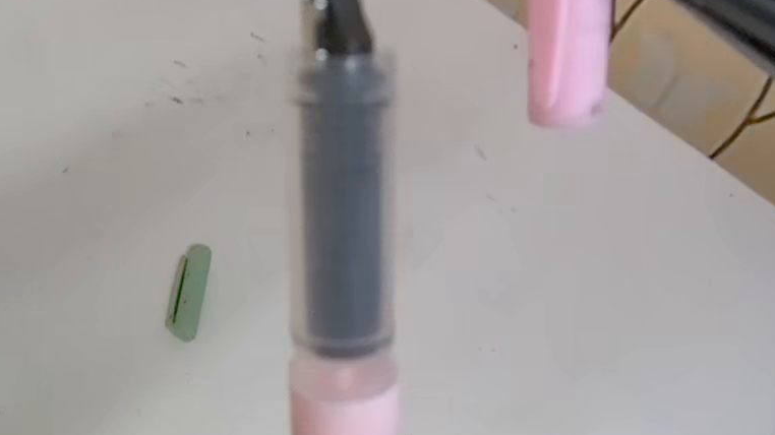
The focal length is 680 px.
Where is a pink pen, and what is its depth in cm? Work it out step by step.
Pixel: (344, 326)
Opposite edges: (290, 367), (394, 364)
Span in the image = √((394 − 290)² + (367 − 364)²) = 104 px
Physical span ≈ 1.1 cm
Distance = focal length × physical span / span in the image = 680 × 1.1 / 104 = 7.2 cm
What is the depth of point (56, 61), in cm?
47.3
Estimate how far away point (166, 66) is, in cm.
49.3
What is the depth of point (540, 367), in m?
0.414
